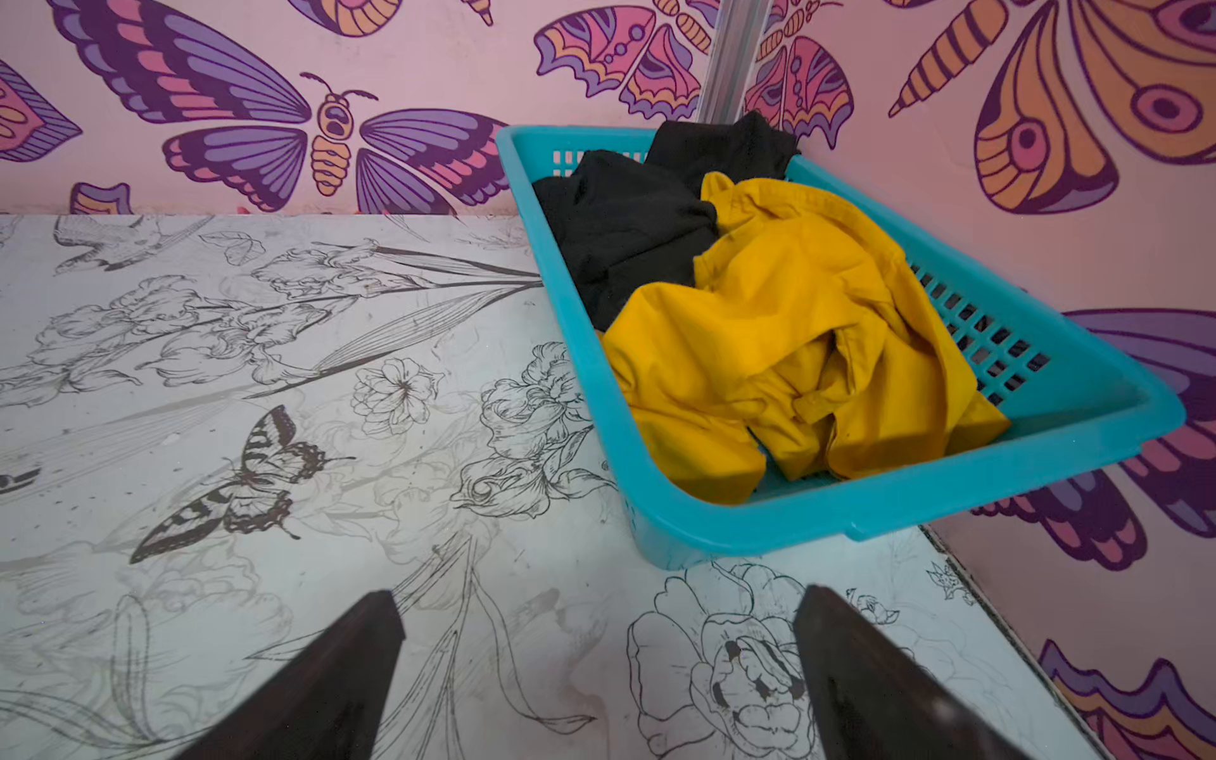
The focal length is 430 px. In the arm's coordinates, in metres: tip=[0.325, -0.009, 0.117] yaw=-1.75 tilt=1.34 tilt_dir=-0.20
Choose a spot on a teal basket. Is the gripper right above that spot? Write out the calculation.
Teal basket: at (1087, 405)
Spot straight below the gripper: (567, 742)
Gap right in the image ≈ 0.238 m
Gap up in the image ≈ 0.111 m
Image right, in the arm's axes = (cos(yaw), sin(yaw)) = (cos(-1.75), sin(-1.75)) = (-0.178, -0.984)
Image up, in the arm's axes = (-sin(yaw), cos(yaw)) = (0.984, -0.178)
Move = gap right * image right + gap up * image up = 0.238 * (-0.178, -0.984) + 0.111 * (0.984, -0.178) = (0.067, -0.254) m
Goal = tip + move = (0.325, -0.009) + (0.067, -0.254) = (0.392, -0.263) m
Length of the move = sqrt(0.067^2 + (-0.254)^2) = 0.263 m
Lined up (within 0.02 m)? 0.263 >= 0.02, so no
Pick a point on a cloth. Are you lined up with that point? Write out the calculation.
Cloth: at (800, 375)
Spot straight below the gripper: (567, 742)
Gap right in the image ≈ 0.122 m
Gap up in the image ≈ 0.151 m
Image right, in the arm's axes = (cos(yaw), sin(yaw)) = (cos(-1.75), sin(-1.75)) = (-0.178, -0.984)
Image up, in the arm's axes = (-sin(yaw), cos(yaw)) = (0.984, -0.178)
Move = gap right * image right + gap up * image up = 0.122 * (-0.178, -0.984) + 0.151 * (0.984, -0.178) = (0.127, -0.147) m
Goal = tip + move = (0.325, -0.009) + (0.127, -0.147) = (0.452, -0.156) m
Length of the move = sqrt(0.127^2 + (-0.147)^2) = 0.194 m
Lined up (within 0.02 m)? 0.194 >= 0.02, so no
